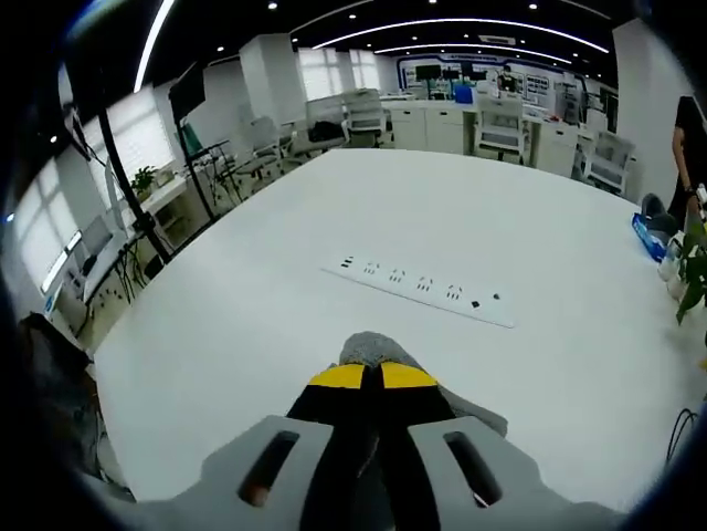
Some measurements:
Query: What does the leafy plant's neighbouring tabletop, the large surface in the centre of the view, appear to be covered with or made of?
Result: It appears to be a smooth white laminate.
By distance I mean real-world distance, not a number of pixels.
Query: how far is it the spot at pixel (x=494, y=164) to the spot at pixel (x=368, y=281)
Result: It's about 58.6 cm.
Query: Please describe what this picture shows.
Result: The picture shows a gripper with black and yellow jaws holding or hovering over a grey item above a large white table, in an office with desks, chairs and windows in the background.
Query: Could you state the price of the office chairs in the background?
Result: The photo cannot show that.
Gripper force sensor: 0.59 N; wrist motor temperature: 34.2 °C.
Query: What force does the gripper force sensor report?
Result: The gripper force sensor reports 0.59 N.
